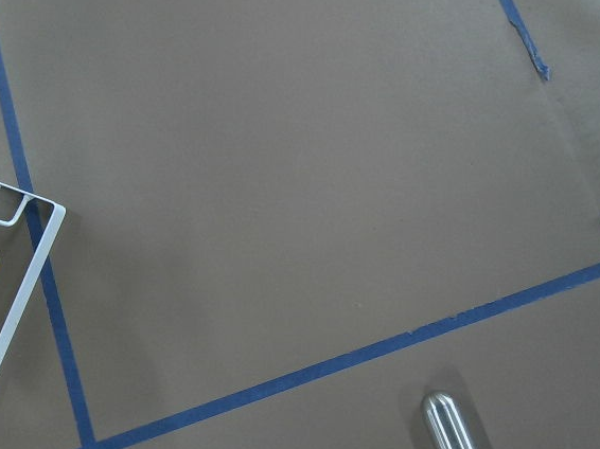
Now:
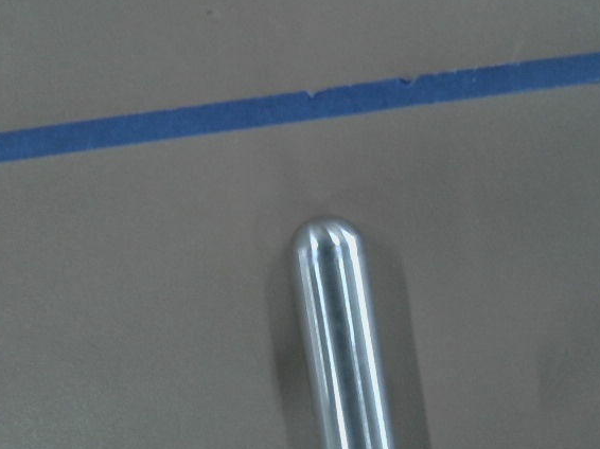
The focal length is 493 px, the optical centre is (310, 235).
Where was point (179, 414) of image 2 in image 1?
out of view
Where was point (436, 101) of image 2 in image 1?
[468, 323]
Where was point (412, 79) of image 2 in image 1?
[455, 316]
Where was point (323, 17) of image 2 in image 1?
[407, 297]
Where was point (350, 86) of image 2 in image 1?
[427, 325]
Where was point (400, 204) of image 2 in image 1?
[465, 376]
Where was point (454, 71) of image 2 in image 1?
[472, 308]
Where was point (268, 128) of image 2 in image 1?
[394, 352]
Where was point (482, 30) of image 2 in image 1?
[480, 287]
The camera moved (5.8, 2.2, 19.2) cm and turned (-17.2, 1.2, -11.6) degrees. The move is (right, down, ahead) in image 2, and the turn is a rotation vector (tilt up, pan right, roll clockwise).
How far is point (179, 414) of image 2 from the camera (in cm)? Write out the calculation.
In image 1: out of view, so can't triangulate
Depth ≈ 17.4 cm
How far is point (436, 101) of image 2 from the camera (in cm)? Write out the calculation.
In image 1: (468, 323)
Lens distortion: small
Corrected for the turn = (468, 323) rotated by (17.2, -1.2, 11.6) degrees = (449, 203)
Shift in y = 203 − 101 = 102 px
Pixels from centre = 203 − 235 = -32 px
Depth = (focal length × move down − pixels from centre × move ahead) ÷ shift = (493 × 2.2 − (-32) × 19.2) ÷ 102 = (1084.6 − (-614.4)) ÷ 102 = 1699 ÷ 102 = 16.7 cm
